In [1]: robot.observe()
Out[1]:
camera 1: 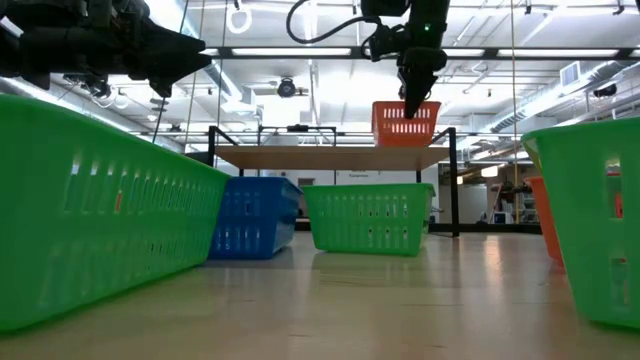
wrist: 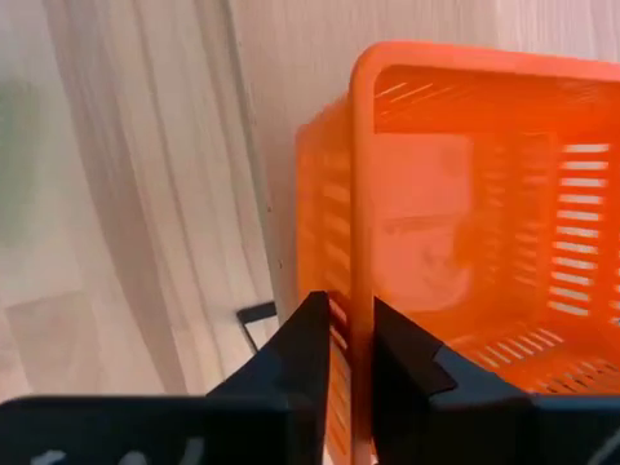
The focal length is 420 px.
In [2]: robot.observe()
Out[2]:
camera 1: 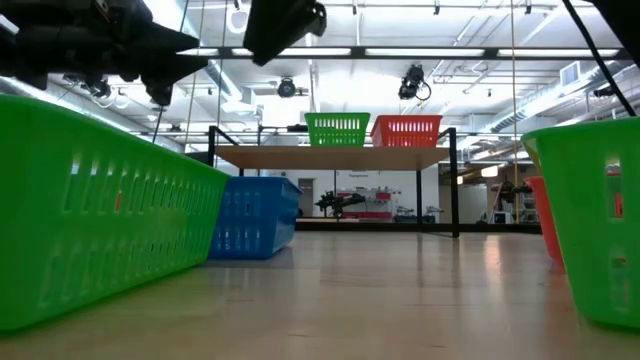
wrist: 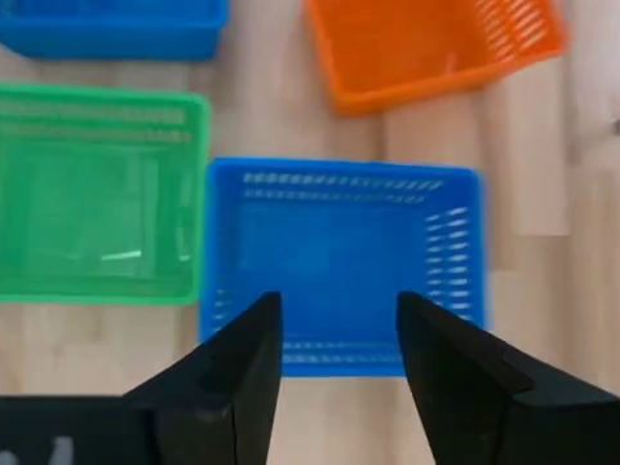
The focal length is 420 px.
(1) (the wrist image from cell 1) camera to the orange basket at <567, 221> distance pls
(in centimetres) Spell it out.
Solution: nineteen centimetres
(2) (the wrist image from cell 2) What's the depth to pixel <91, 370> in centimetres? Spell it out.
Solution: twenty-five centimetres
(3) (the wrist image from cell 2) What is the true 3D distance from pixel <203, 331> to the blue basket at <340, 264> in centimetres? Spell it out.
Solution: ten centimetres
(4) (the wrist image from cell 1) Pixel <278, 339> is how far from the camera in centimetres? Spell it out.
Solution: eight centimetres
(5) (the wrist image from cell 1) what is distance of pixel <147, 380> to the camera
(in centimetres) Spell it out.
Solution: twenty-nine centimetres
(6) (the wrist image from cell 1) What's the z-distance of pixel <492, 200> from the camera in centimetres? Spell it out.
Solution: eighteen centimetres
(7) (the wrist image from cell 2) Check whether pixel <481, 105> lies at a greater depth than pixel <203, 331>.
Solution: yes
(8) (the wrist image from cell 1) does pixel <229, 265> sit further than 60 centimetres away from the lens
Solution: no
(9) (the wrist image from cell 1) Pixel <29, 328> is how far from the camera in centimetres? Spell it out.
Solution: twenty-six centimetres
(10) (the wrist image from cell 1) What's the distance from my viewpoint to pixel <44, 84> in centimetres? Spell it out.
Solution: twenty-five centimetres
